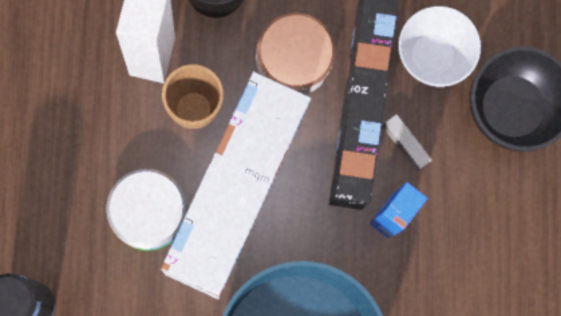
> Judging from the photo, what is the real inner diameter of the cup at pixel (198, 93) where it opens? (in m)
0.056
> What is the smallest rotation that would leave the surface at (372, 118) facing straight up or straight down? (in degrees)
0
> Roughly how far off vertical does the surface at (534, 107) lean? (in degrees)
90
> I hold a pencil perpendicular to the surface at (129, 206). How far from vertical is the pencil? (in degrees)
0
